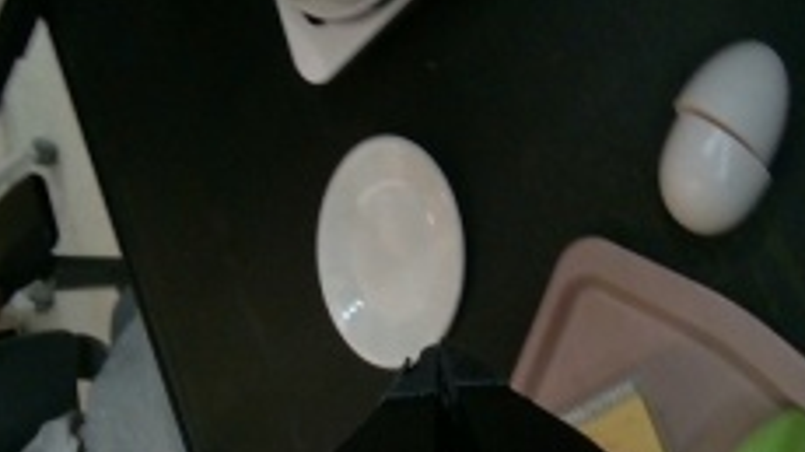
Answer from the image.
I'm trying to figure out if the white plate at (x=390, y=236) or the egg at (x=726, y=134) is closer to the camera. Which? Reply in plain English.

The egg is in front.

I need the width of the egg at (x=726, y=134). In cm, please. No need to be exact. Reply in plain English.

Around 4cm across.

